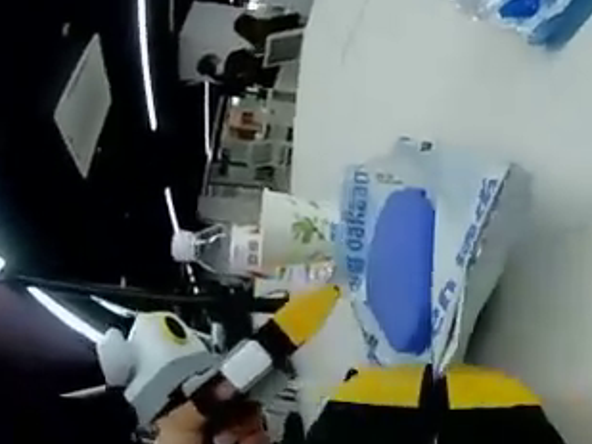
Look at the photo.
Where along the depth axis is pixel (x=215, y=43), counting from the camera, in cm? 541.4cm
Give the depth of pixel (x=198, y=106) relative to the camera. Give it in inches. 228.9in
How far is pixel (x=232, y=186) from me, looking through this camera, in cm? 601.3cm
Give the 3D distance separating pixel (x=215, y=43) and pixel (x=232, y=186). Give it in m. 2.106m
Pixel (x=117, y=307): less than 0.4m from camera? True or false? False
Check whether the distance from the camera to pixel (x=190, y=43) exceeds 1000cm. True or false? False
